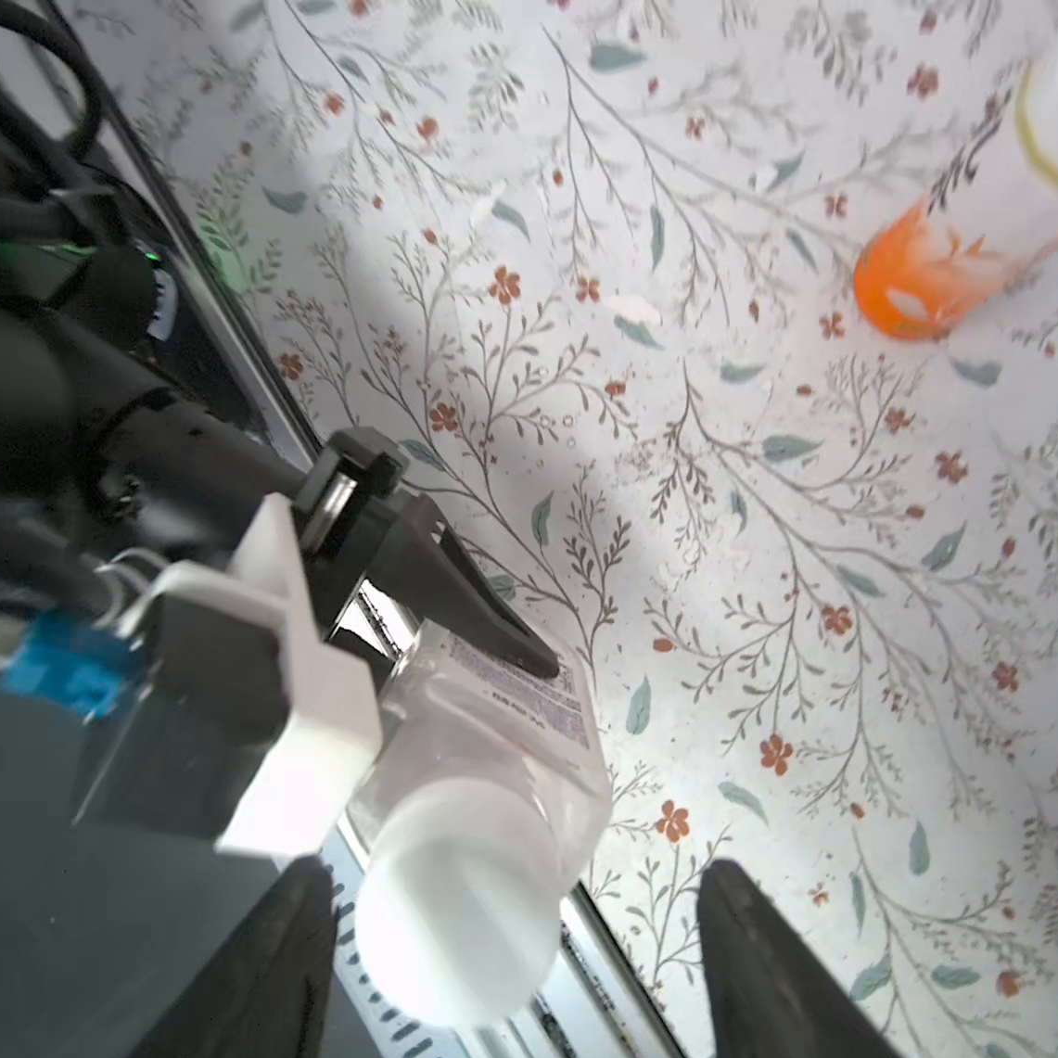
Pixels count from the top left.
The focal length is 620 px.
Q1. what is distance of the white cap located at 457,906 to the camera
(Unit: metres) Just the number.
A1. 0.11

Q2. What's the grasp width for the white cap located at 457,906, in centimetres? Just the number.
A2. 4

